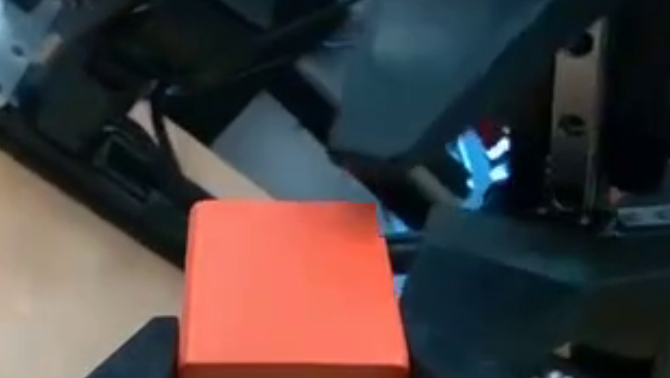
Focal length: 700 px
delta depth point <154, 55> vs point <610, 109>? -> 18.5 centimetres.
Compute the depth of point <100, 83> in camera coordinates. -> 36.2 centimetres.
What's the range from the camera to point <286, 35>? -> 76.8 centimetres.
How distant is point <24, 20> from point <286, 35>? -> 37.6 centimetres.
